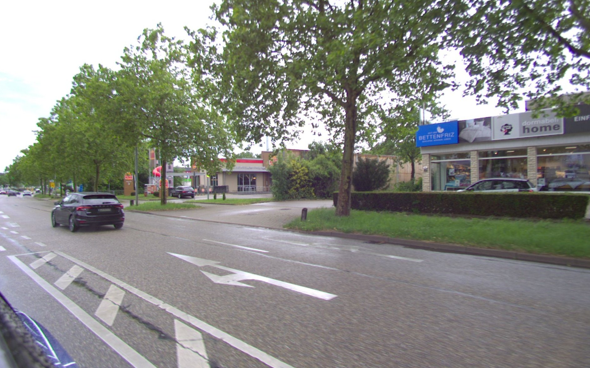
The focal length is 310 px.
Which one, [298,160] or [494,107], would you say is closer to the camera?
[494,107]

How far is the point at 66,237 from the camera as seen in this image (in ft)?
32.7

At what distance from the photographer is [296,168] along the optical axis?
2806 centimetres

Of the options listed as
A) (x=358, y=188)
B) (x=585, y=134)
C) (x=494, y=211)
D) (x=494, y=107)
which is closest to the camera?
(x=494, y=211)

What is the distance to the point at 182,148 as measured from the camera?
20786mm

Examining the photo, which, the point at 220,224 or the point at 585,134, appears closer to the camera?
the point at 220,224

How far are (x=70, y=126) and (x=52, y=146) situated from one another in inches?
117

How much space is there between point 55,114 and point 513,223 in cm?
3911

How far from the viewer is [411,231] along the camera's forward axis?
29.4 feet

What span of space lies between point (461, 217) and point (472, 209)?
2.36 m

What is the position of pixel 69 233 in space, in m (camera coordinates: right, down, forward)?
(-8.23, 1.75, 11.26)

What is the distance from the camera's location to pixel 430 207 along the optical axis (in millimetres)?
14149

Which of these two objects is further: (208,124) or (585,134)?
(208,124)

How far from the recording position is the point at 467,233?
8.33 metres

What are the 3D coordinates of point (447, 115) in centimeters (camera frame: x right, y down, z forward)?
(1261, -551, 2585)

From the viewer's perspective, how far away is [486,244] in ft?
24.8

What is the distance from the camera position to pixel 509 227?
8.93m

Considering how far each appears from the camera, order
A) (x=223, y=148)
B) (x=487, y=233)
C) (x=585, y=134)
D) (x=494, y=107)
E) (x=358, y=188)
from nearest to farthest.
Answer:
(x=487, y=233), (x=494, y=107), (x=585, y=134), (x=223, y=148), (x=358, y=188)

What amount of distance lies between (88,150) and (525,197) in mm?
35151

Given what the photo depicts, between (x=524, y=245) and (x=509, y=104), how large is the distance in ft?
25.3

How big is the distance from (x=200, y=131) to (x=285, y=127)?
298 inches

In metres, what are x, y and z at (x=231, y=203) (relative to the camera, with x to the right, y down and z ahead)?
(-5.13, 1.53, 25.16)

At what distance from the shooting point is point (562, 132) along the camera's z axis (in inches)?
680
